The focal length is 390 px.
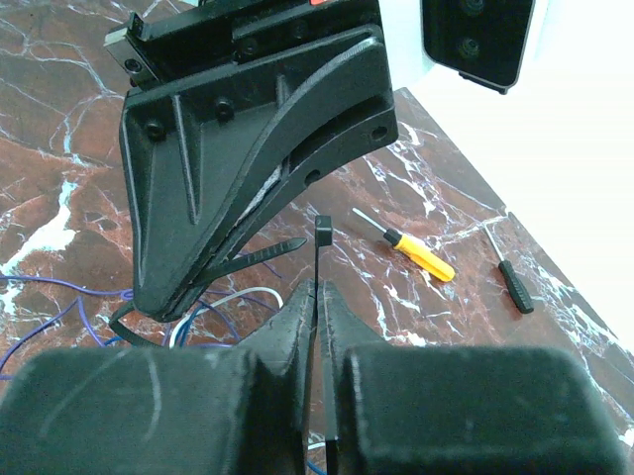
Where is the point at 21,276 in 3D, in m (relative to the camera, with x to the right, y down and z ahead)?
(-0.176, 0.021, 0.226)

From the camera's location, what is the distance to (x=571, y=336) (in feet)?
1.567

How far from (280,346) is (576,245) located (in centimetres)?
65.6

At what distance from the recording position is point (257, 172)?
0.134m

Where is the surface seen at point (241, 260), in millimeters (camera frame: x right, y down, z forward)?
(-28, 7, 140)

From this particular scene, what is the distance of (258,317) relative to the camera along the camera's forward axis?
0.930ft

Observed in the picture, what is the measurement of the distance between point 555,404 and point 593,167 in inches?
26.72

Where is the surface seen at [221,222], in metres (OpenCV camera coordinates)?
(-0.033, -0.006, 0.132)

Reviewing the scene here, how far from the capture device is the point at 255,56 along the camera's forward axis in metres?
0.136

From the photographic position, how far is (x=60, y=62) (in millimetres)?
363

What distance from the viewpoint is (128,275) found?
258 millimetres

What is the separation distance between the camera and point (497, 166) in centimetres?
69.7

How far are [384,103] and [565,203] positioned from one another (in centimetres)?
58.5

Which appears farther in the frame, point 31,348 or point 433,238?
point 433,238

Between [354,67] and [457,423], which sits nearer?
[457,423]

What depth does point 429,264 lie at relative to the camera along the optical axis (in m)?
0.414

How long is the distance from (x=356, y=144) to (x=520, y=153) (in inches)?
24.16

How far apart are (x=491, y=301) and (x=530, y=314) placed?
0.212 ft

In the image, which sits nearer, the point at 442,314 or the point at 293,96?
the point at 293,96

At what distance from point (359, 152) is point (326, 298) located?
0.070 metres

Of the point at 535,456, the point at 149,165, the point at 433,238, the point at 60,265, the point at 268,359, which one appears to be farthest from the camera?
the point at 433,238

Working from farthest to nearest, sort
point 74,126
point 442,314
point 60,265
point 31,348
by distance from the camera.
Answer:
point 442,314 → point 74,126 → point 60,265 → point 31,348

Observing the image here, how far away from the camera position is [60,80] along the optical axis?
34.8 cm
